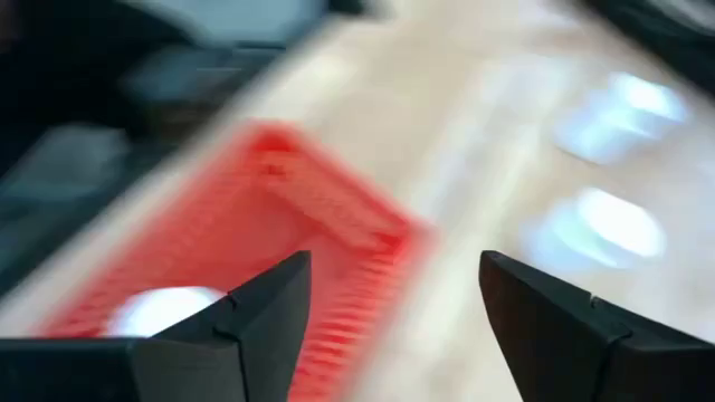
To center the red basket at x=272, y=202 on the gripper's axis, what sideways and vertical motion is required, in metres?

It's 0.07 m to the left and 0.03 m down.

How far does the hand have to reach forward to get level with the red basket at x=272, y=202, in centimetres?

Still 13 cm.

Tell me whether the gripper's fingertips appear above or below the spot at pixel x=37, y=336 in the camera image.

In the camera image, the gripper's fingertips are above the spot at pixel x=37, y=336.

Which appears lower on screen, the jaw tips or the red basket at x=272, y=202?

The jaw tips are lower in the picture.

